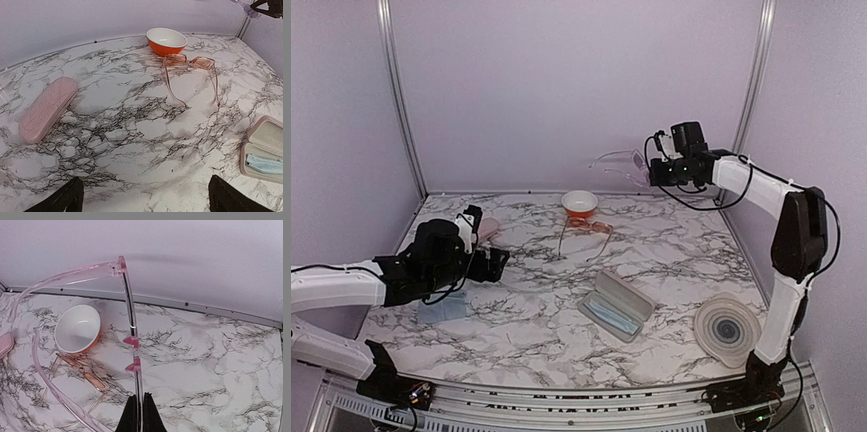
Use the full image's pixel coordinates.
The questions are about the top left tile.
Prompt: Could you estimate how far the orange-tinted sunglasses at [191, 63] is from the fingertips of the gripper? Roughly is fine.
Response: Approx. 38 cm.

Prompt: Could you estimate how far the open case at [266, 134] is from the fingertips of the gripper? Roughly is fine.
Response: Approx. 28 cm.

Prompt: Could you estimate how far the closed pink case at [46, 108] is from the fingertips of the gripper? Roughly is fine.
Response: Approx. 24 cm.

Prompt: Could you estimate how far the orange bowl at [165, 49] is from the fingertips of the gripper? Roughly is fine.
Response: Approx. 34 cm.

